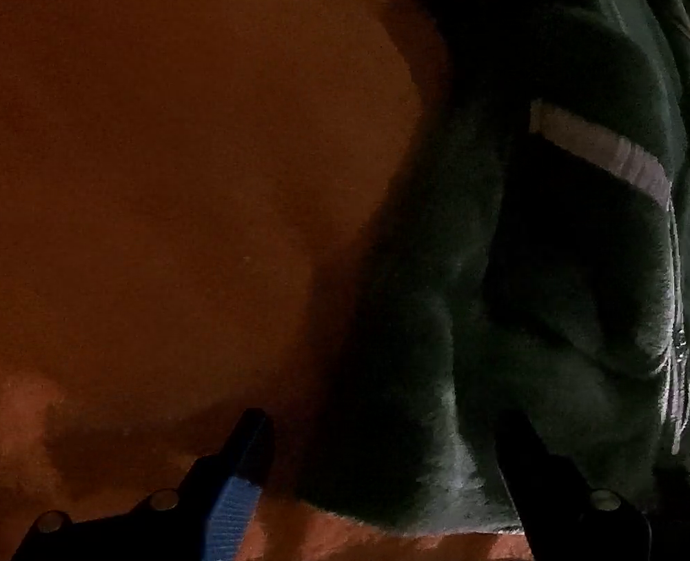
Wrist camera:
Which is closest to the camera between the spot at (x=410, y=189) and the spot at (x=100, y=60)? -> spot at (x=100, y=60)
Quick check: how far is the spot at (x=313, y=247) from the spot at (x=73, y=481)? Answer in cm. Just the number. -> 10.5
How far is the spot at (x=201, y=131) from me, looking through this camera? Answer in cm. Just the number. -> 11.4
